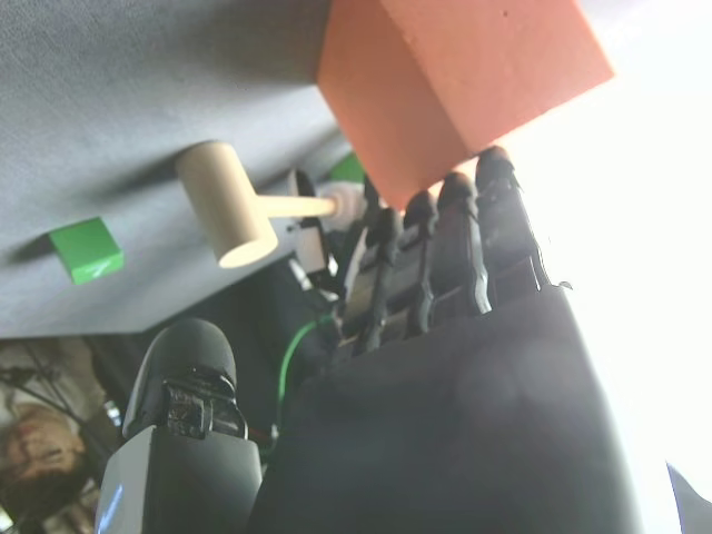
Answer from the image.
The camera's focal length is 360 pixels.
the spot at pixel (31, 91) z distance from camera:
13cm
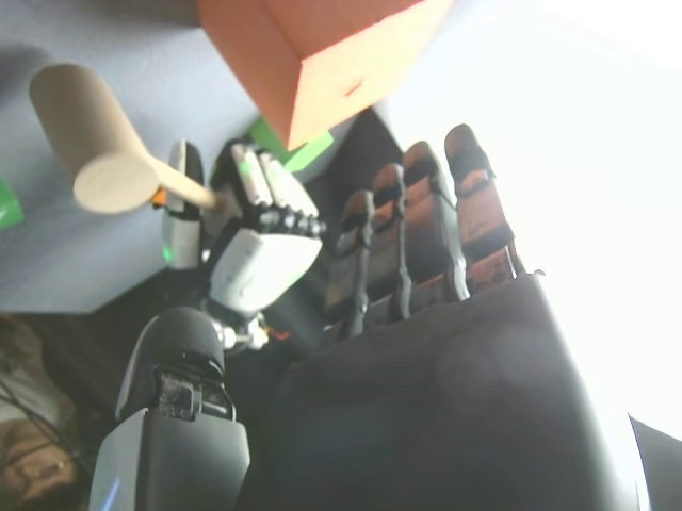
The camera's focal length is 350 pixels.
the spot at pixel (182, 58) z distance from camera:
25cm
